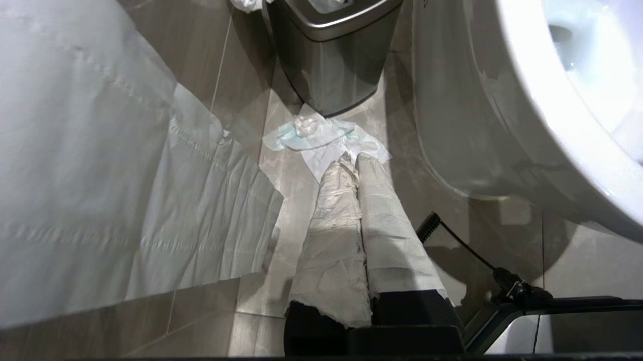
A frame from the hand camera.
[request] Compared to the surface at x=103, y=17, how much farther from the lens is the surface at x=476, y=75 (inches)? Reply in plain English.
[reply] By about 11.7 inches.
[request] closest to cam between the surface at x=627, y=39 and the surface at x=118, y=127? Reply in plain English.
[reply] The surface at x=118, y=127 is closest.
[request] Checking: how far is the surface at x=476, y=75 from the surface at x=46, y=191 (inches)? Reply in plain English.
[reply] I get 17.1 inches.
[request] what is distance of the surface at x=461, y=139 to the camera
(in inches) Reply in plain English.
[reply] About 23.0 inches.
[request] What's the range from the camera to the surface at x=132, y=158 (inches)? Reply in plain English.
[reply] The depth is 5.0 inches.
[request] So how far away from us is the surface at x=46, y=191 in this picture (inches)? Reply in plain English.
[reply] The camera is 3.7 inches from the surface at x=46, y=191.
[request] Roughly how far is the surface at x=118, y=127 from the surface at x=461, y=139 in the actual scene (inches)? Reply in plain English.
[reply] It comes to 22.6 inches.
